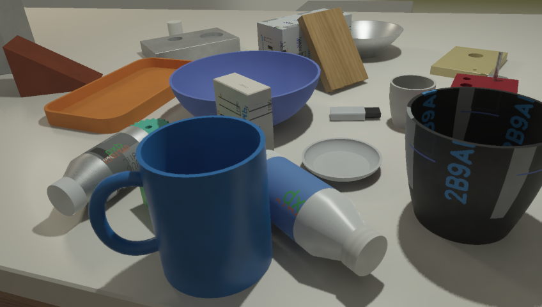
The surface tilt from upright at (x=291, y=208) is 36 degrees.
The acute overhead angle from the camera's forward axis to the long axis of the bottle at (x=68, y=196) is 28 degrees.
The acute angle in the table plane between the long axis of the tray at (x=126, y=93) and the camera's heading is 24 degrees.
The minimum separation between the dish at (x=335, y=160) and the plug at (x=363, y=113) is 65 mm.
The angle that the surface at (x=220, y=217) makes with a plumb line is 0 degrees.
